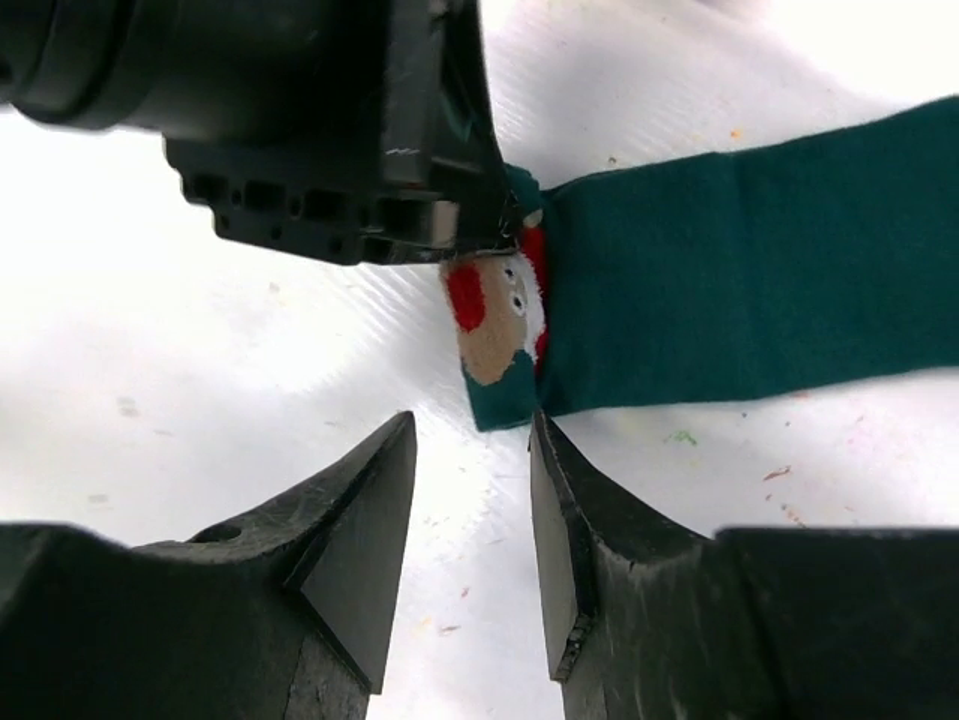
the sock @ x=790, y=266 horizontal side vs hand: Right.
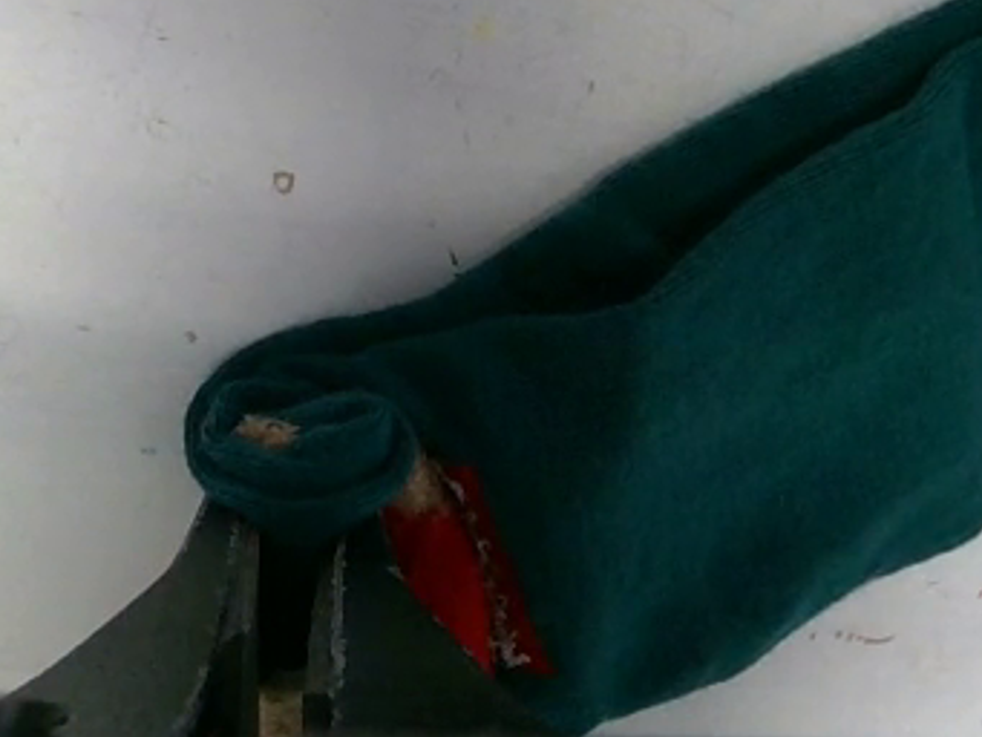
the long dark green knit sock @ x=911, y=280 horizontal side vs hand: Right.
